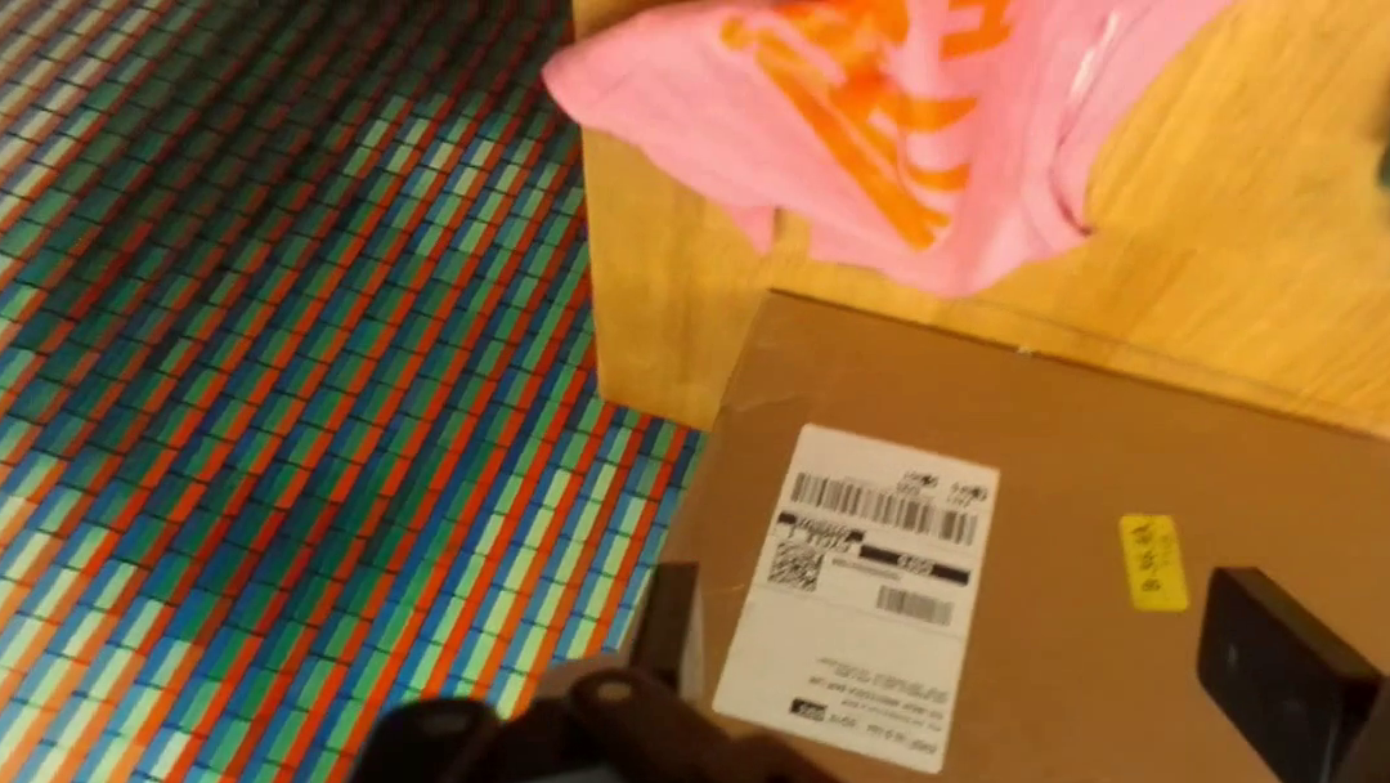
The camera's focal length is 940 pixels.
the small yellow sticker at x=1155, y=563/the pink cloth at x=904, y=128 closer to camera = the pink cloth
the large white barcode label at x=864, y=598 span across = 0.099 meters
the desk at x=1249, y=258 depth from viewpoint = 0.428 meters
